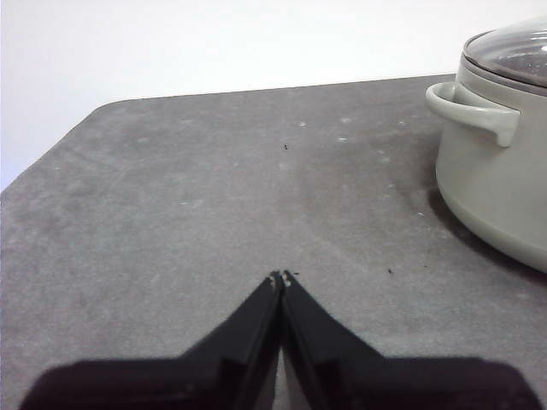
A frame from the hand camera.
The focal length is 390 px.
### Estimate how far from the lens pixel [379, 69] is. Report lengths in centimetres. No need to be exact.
75 cm.

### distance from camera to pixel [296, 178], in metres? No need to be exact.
0.44 m.

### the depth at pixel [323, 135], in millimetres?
541 mm.

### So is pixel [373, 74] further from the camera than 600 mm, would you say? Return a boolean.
True

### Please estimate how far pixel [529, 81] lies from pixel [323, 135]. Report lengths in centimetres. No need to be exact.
32 cm.

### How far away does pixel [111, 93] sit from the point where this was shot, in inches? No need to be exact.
29 in.

